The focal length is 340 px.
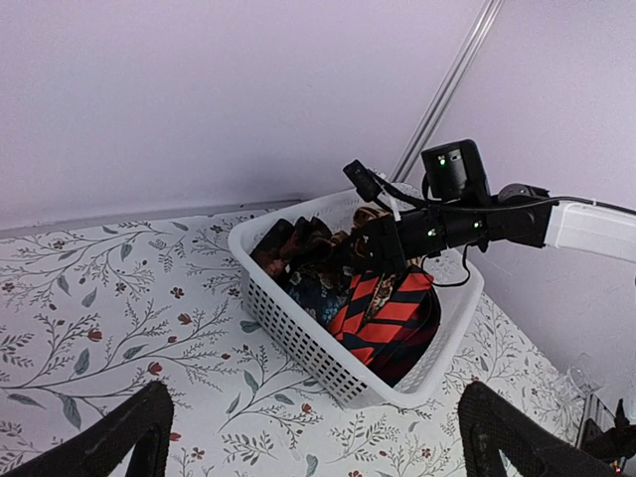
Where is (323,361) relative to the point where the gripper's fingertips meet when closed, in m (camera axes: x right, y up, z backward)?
(0.008, -0.075, -0.228)

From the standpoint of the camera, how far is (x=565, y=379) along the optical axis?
485 mm

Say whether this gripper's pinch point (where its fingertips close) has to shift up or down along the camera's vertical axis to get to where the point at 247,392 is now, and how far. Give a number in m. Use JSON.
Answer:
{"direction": "down", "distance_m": 0.113}

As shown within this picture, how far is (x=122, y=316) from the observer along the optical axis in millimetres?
326

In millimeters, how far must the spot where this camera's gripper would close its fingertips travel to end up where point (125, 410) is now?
55

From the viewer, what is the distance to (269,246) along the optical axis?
363mm

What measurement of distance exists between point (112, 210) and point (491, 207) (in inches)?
20.12

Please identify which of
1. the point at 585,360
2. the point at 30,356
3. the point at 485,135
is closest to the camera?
the point at 30,356

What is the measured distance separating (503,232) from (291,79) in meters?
0.38

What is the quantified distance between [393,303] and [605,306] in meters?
0.55

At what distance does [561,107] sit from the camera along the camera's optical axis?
559mm

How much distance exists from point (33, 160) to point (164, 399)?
0.41m

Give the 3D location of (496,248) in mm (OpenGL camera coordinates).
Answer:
(430, -36, -725)

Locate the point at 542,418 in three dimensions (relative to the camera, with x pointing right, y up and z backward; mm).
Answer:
(395, -322, -437)

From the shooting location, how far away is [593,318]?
21.82 inches

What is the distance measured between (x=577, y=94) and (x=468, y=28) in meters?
0.30

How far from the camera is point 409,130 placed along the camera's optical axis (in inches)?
31.17

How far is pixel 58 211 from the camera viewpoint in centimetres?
38.2

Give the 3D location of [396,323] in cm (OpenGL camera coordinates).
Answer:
(9.8, -10.9, -39.3)

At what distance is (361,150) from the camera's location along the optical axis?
2.379 ft

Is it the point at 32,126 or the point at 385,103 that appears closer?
the point at 32,126

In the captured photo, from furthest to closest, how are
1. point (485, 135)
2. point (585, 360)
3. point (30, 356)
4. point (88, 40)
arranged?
point (485, 135) > point (585, 360) > point (88, 40) > point (30, 356)

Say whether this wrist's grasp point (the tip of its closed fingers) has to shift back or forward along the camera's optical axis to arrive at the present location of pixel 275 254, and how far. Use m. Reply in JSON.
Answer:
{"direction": "forward", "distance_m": 0.267}

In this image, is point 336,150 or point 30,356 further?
point 336,150

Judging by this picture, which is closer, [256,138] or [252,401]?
[252,401]

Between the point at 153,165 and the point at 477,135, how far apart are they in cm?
69.1

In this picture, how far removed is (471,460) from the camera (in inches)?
3.11
